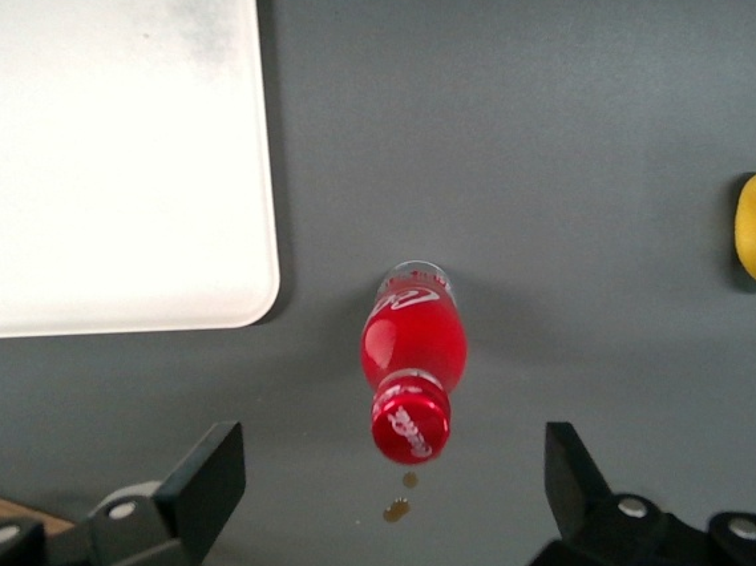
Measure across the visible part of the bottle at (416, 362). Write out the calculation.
Actual span ≈ 4.7 cm
Endpoints: (362, 362), (464, 362)
Span in the image = 464 - 362 = 102 px
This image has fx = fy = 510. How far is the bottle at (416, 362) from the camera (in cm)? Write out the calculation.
Depth = focal length * actual span / span in the image = 510 * 4.7 / 102 = 23.5 cm
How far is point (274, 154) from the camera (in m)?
0.338
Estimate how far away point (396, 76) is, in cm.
33.2
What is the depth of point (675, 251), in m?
0.354
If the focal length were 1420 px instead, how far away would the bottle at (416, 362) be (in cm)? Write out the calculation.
Depth = focal length * actual span / span in the image = 1420 * 4.7 / 102 = 65.4 cm
